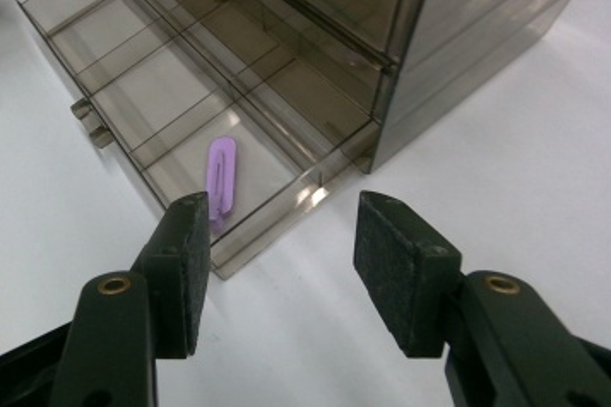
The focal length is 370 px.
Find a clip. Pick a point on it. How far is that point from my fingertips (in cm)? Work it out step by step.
Where the fingertips would meet: at (283, 223), depth: about 11.2 cm
Clip: at (223, 180), depth: about 18.9 cm
Ahead = object depth - fingertip depth = 18.9 - 11.2 = 7.7 cm
Right of the fingertips: about -2.5 cm
Down from the fingertips: about -1.7 cm
Straight-line distance = sqrt(ahead^2 + right^2 + down^2) = sqrt(7.7^2 + (-2.5)^2 + (-1.7)^2) = 8.3 cm
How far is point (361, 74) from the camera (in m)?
0.14
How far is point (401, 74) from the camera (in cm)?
12.0
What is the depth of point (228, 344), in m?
0.16
